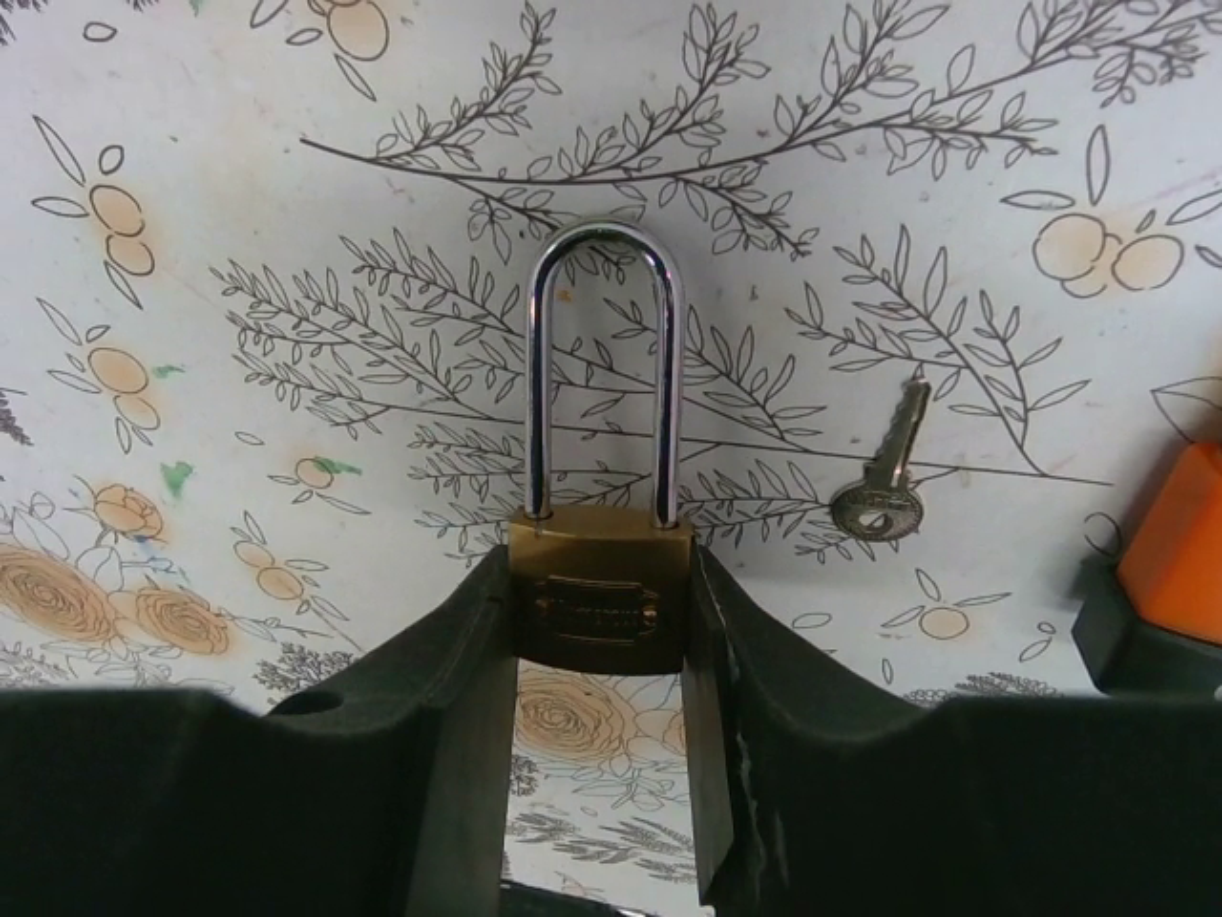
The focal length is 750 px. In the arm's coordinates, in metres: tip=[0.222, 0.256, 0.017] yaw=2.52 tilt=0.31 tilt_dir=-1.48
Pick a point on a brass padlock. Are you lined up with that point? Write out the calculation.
Brass padlock: at (600, 574)
Where the gripper would land: (604, 563)
Gap right in the picture ≈ 0.003 m
Gap up in the picture ≈ 0.015 m
Picture right, in the arm's axes = (cos(yaw), sin(yaw)) = (cos(2.52), sin(2.52)) = (-0.813, 0.582)
Picture up, in the arm's axes = (-sin(yaw), cos(yaw)) = (-0.582, -0.813)
Move = gap right × picture right + gap up × picture up = 0.003 × (-0.813, 0.582) + 0.015 × (-0.582, -0.813) = (-0.011, -0.010) m
New position = tip + move = (0.222, 0.256) + (-0.011, -0.010) = (0.211, 0.246) m
Length of the move = √((-0.011)² + (-0.010)²) = 0.015 m
Lined up (within 0.02 m)? 0.015 < 0.02, so yes
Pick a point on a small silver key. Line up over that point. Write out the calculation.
Small silver key: at (881, 507)
Where the gripper would land: (604, 563)
Gap right in the picture ≈ 0.050 m
Gap up in the picture ≈ 0.018 m
Picture right, in the arm's axes = (cos(yaw), sin(yaw)) = (cos(2.52), sin(2.52)) = (-0.813, 0.582)
Picture up, in the arm's axes = (-sin(yaw), cos(yaw)) = (-0.582, -0.813)
Move = gap right × picture right + gap up × picture up = 0.050 × (-0.813, 0.582) + 0.018 × (-0.582, -0.813) = (-0.051, 0.014) m
New position = tip + move = (0.222, 0.256) + (-0.051, 0.014) = (0.171, 0.270) m
Length of the move = √((-0.051)² + 0.014²) = 0.053 m
Already lined up (within 0.02 m)? 0.053 ≥ 0.02, so no
